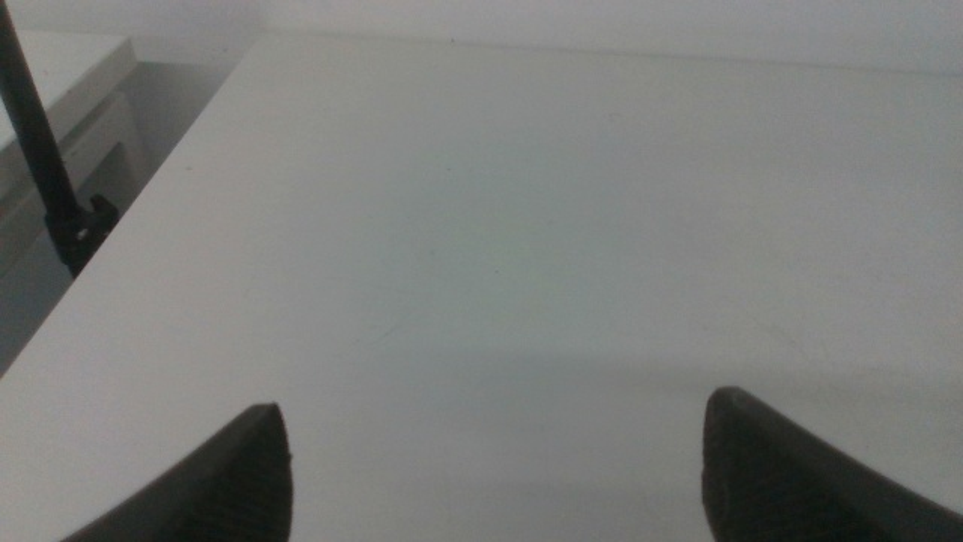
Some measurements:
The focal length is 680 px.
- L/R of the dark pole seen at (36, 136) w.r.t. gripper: left
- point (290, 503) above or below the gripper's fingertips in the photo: below
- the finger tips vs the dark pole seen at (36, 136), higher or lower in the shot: lower
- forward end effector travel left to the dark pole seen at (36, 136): 11.7 in
